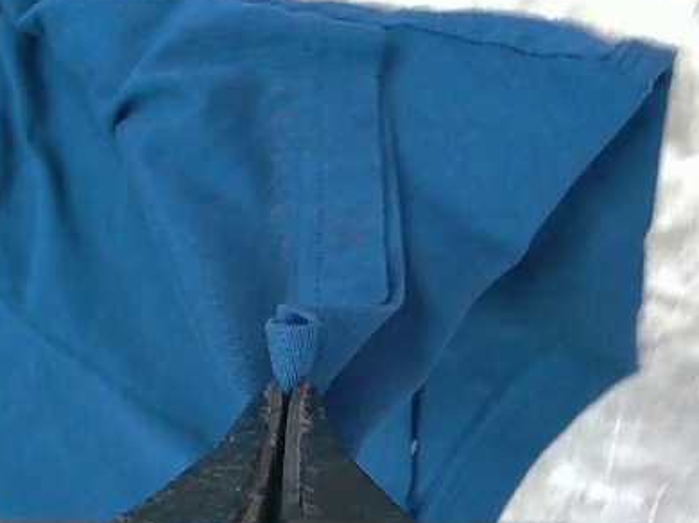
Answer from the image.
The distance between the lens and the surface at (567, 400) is 252mm.
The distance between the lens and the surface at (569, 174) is 239mm.
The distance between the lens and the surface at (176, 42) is 249mm.
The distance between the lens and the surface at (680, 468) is 249mm.
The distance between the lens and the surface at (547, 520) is 258mm.
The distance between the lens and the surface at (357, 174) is 240mm.
